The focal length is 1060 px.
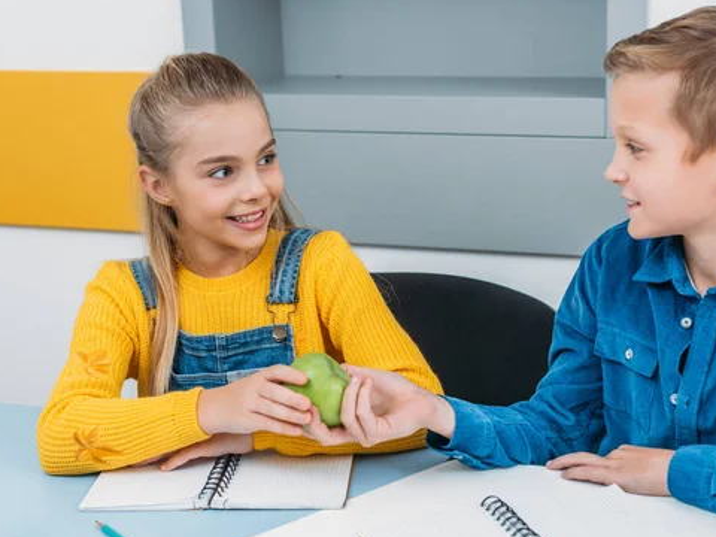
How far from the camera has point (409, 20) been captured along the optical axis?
238 cm

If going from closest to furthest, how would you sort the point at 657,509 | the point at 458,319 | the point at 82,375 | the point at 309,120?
the point at 657,509 → the point at 82,375 → the point at 458,319 → the point at 309,120

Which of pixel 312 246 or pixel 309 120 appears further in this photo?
pixel 309 120

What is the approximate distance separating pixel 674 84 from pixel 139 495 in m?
0.76

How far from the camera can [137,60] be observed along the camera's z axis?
2.38 m

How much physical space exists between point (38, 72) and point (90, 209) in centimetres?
34

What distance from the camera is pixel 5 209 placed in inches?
105

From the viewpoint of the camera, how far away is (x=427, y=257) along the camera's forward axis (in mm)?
2260

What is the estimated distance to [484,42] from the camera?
7.64 ft

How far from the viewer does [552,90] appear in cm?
211

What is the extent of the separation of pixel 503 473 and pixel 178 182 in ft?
2.06

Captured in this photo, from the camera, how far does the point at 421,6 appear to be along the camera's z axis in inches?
92.9

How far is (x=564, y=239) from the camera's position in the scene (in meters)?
2.10

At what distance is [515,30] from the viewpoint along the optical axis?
2.29 m

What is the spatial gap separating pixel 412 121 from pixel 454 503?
3.86 ft

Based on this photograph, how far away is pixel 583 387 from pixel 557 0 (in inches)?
44.3

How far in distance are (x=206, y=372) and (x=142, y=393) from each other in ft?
0.39

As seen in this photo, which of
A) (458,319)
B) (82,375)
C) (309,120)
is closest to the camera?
(82,375)

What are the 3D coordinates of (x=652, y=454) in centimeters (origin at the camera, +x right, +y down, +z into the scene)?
(32, 20, 115)

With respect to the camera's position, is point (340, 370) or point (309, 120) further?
point (309, 120)

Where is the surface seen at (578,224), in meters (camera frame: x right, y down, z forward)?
(0.43, -0.09, 2.08)

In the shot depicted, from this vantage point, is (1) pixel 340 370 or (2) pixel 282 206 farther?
(2) pixel 282 206

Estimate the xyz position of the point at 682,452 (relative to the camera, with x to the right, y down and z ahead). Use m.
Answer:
(0.35, 0.20, 1.12)
